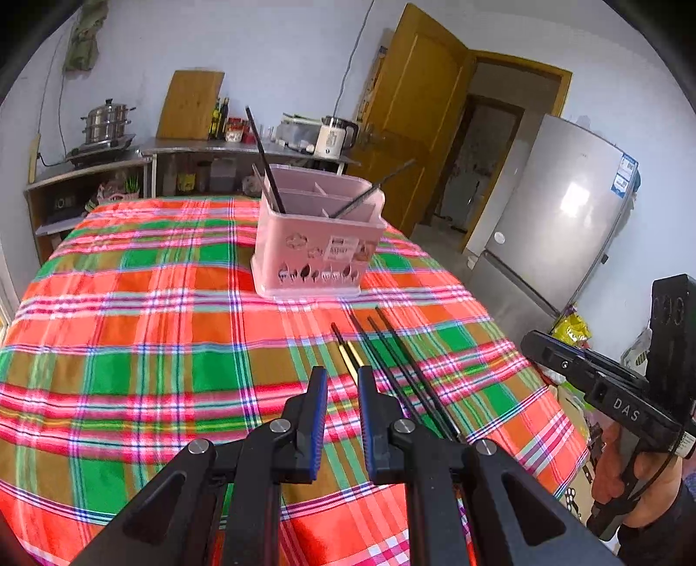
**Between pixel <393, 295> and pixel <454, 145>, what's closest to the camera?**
pixel <393, 295>

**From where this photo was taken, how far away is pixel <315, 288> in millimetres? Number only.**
344

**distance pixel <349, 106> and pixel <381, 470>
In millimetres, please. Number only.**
2070

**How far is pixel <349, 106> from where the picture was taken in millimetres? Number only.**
1531

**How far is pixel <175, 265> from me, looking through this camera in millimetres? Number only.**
300

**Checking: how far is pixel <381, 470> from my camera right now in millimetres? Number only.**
66

